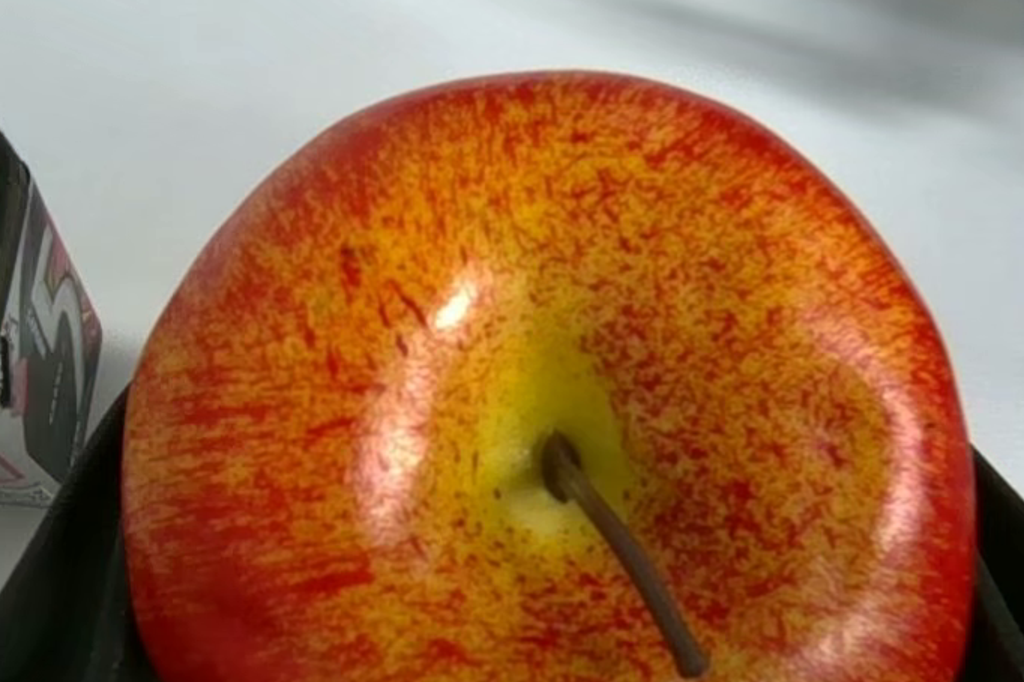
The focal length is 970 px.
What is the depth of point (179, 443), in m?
0.072
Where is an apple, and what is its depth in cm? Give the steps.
Pixel: (547, 260)
Opposite edges: (122, 513), (972, 489)
Apparent span = sqrt((972 - 122)^2 + (513 - 489)^2) = 850 px
Physical span: about 6.5 cm
Distance from the camera = focal length * physical span / apparent span = 970 * 6.5 / 850 = 7.4 cm
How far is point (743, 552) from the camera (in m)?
0.070
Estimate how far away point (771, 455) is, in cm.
7.1
